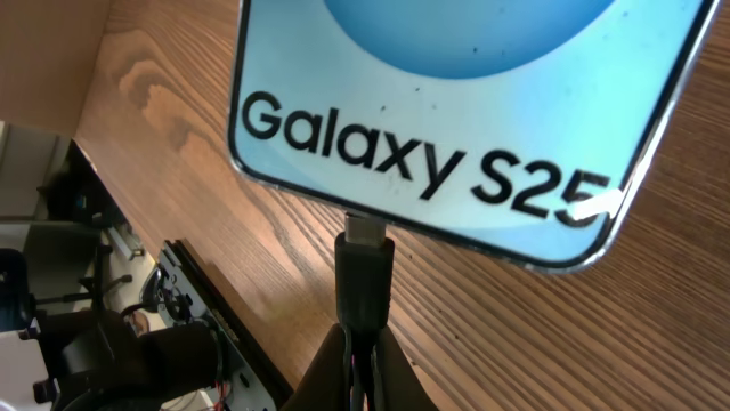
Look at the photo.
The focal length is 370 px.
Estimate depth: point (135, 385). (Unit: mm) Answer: 265
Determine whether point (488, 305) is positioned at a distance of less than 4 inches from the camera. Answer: no
